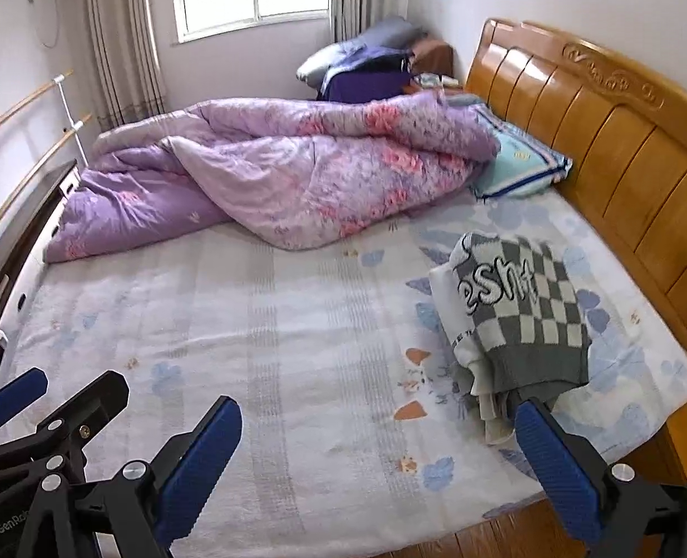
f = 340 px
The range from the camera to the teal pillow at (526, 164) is 104.7 centimeters.
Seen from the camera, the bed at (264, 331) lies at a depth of 75.3 centimeters.
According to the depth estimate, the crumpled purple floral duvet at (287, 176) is 95.2 centimeters from the camera.
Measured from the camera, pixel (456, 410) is 60.7 centimeters away.
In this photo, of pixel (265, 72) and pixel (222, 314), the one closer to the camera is pixel (222, 314).
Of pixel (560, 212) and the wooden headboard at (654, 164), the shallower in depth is the wooden headboard at (654, 164).
